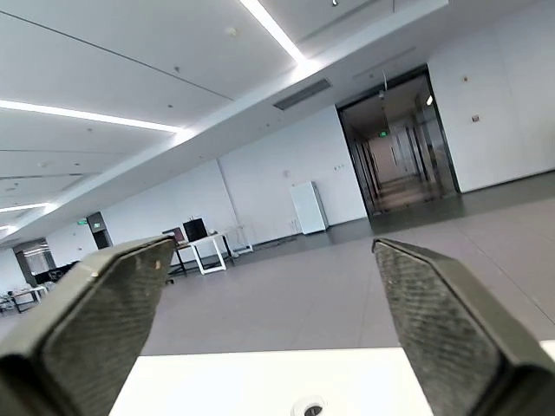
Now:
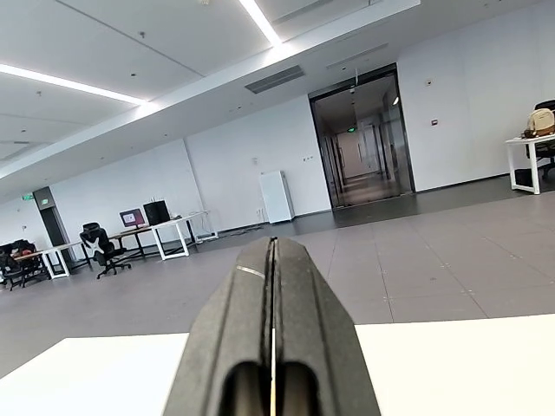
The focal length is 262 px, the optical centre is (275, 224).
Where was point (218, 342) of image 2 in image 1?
out of view
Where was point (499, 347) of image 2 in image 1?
out of view
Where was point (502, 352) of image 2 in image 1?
out of view
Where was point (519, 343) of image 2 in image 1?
out of view
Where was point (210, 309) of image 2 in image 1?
on the gripper
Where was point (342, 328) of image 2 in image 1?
on the gripper
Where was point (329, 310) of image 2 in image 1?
on the gripper
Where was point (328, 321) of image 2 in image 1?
on the gripper
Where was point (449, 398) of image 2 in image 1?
out of view
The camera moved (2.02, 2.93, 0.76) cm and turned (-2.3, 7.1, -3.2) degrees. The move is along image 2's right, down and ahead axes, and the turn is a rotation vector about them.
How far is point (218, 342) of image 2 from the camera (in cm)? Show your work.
In image 1: out of view, so can't triangulate
Depth by eye ≈ 5.7 cm
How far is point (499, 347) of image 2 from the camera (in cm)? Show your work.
In image 1: out of view, so can't triangulate
Depth by eye ≈ 34.4 cm
